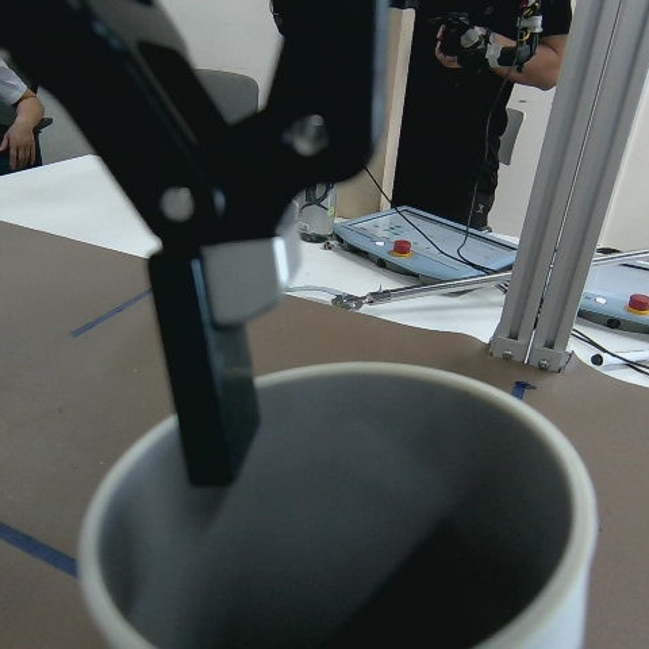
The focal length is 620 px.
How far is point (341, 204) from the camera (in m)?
1.282
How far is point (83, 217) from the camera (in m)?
1.207
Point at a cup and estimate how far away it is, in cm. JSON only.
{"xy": [407, 507], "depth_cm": 14.8}
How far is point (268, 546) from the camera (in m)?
0.149
